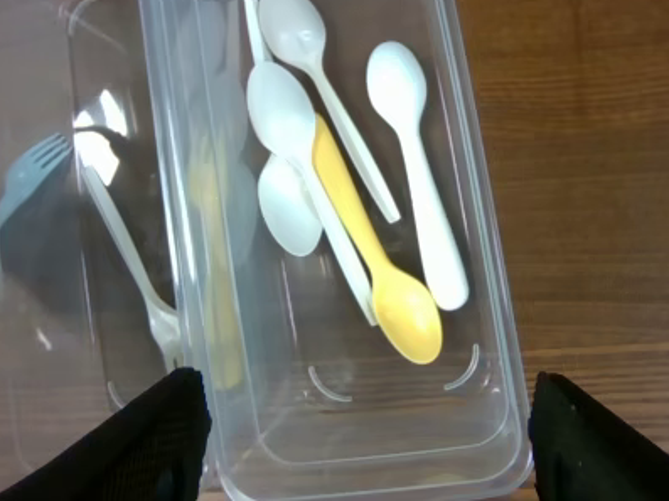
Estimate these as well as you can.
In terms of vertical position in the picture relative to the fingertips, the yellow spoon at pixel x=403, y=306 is further up.
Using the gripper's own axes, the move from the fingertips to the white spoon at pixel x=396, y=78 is 15 mm right, 3 mm up and 238 mm forward.
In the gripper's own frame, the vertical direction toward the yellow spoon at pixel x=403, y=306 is down.
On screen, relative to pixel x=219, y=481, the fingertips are higher.
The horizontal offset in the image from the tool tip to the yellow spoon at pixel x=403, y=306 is 18 mm right.
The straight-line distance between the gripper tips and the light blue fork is 350 mm.
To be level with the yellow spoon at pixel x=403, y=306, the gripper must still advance 174 mm.
